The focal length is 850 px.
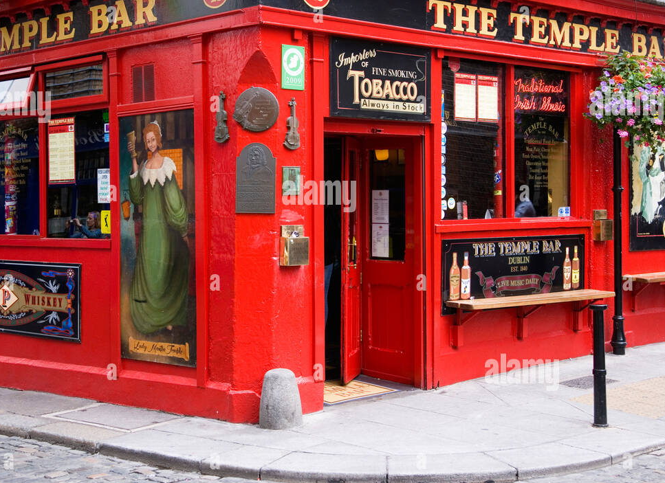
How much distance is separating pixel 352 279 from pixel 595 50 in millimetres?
4574

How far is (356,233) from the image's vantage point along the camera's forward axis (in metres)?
9.89

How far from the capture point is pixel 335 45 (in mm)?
8552

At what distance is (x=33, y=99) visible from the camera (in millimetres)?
10001

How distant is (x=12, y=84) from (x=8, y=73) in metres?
0.15

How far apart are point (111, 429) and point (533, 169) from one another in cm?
600

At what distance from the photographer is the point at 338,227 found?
9813 millimetres

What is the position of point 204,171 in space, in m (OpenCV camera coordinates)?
(-1.27, -0.69, 8.34)

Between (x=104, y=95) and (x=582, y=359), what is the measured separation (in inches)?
267

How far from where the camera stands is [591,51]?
11096 mm

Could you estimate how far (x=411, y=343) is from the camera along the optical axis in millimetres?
9515

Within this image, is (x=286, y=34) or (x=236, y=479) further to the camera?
(x=286, y=34)

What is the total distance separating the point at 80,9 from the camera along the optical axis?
372 inches

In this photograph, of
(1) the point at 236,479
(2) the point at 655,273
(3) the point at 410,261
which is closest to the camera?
(1) the point at 236,479

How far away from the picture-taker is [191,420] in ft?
27.0

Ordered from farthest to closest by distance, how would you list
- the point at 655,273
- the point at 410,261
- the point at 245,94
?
1. the point at 655,273
2. the point at 410,261
3. the point at 245,94

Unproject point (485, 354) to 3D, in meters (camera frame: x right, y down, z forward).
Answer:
(1.79, 1.33, 9.96)

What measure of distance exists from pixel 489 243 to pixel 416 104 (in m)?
1.94

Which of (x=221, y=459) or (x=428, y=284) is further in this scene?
(x=428, y=284)

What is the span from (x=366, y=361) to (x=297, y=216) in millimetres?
2527

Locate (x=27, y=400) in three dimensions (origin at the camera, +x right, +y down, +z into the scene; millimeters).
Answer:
(-3370, 1764, 9342)

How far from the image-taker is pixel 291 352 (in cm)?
825

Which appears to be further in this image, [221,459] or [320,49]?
[320,49]
